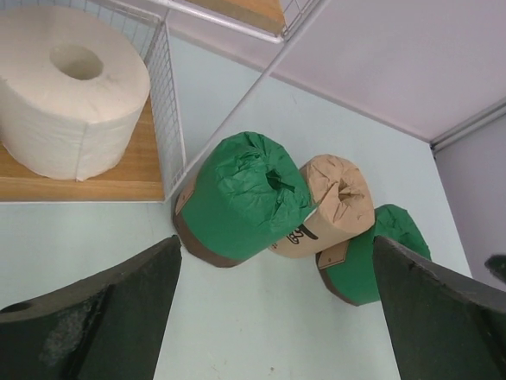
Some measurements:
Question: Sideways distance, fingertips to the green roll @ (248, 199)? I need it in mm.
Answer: left by 25 mm

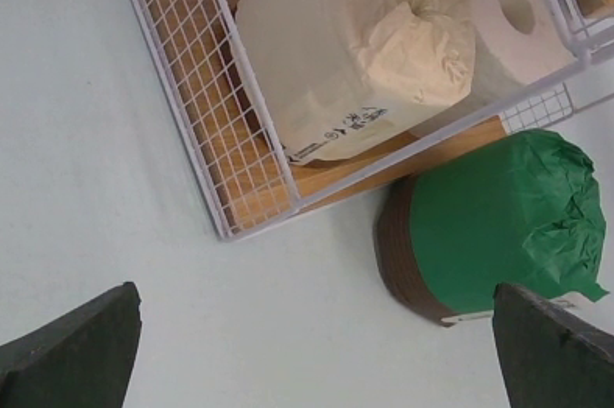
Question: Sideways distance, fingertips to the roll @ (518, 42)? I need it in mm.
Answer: right by 131 mm

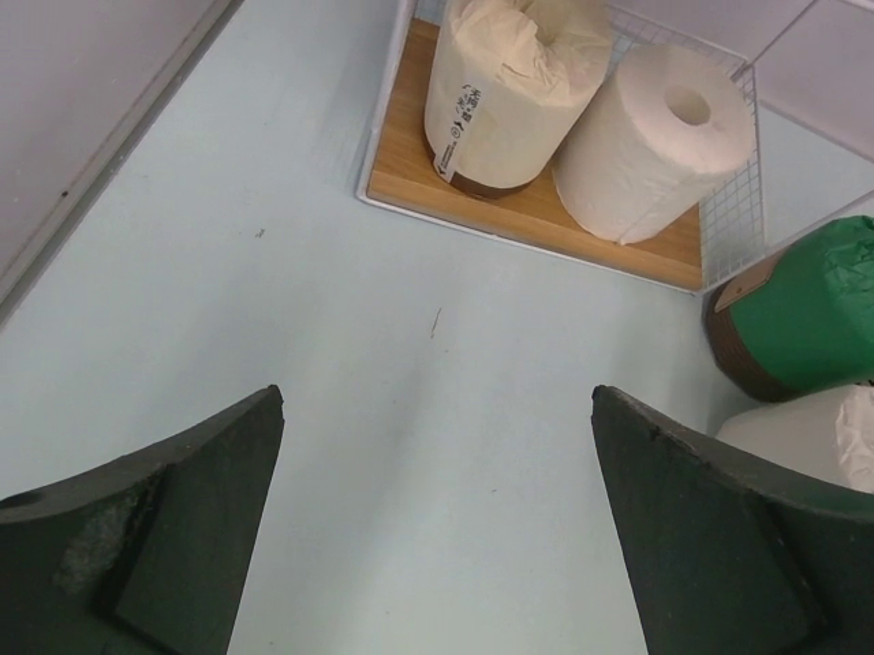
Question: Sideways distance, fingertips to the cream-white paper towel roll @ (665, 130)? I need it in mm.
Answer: right by 151 mm

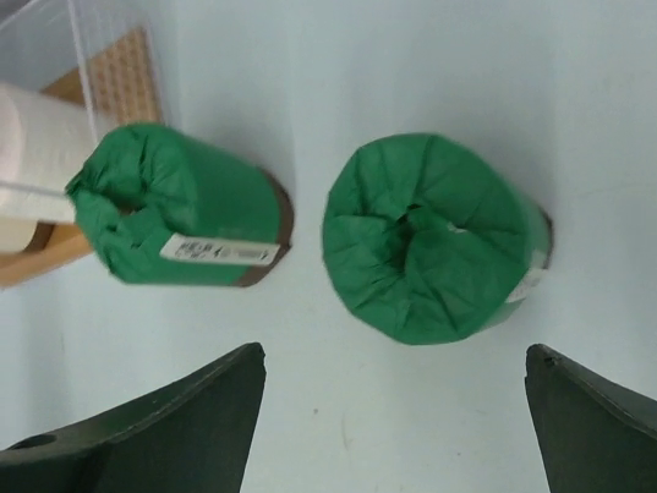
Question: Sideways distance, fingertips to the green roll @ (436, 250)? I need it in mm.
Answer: right by 20 mm

